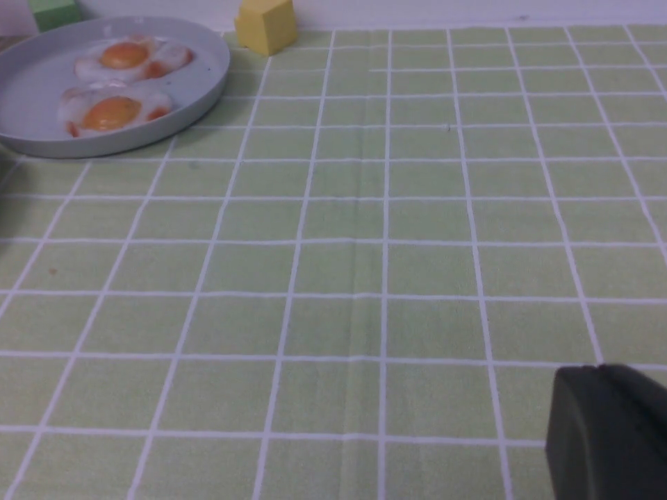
Tell me the distance from the viewpoint to the point at (593, 327). [metres] No need to be exact. Digits only.
Answer: 0.29
In this picture, how far from the camera is the point at (515, 350) in metres? No need to be exact. Digits only.
Answer: 0.28
I want to know how far the point at (515, 350) is from the point at (570, 447). [metres] No need to be exact. Digits only.
Answer: 0.19
Seen from the camera, which is farther off, the point at (433, 71) or the point at (324, 373)?
Answer: point at (433, 71)
